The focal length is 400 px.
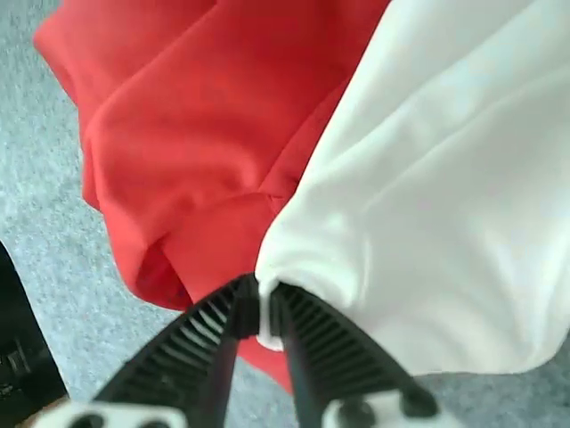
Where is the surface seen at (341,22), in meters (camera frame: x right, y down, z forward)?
(0.023, -0.078, 0.163)

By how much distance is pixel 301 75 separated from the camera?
0.160m

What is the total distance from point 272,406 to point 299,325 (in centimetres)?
17.8

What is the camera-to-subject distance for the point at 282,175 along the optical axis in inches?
6.21

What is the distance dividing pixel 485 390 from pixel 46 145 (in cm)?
32.2

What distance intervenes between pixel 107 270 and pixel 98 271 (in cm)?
1.0

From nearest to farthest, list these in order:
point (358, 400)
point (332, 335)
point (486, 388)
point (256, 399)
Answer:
1. point (358, 400)
2. point (332, 335)
3. point (486, 388)
4. point (256, 399)

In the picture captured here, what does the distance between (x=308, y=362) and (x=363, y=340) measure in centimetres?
1.5

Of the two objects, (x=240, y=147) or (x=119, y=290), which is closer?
(x=240, y=147)

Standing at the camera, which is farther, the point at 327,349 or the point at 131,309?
the point at 131,309

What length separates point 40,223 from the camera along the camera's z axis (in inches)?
12.91

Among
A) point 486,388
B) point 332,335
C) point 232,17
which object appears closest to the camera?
point 332,335

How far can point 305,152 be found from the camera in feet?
0.516

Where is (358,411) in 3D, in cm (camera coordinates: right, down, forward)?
(1.4, 3.6, 7.5)

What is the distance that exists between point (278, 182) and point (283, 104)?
0.031m

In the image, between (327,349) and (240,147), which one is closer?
(327,349)

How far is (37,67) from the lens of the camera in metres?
0.286

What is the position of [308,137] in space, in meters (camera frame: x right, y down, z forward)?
(0.009, -0.031, 0.158)

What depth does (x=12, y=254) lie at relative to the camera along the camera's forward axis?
1.176 ft

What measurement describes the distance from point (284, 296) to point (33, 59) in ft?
0.920

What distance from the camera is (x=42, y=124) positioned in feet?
0.974

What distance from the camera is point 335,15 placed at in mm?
162

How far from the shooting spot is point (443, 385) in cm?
19.7
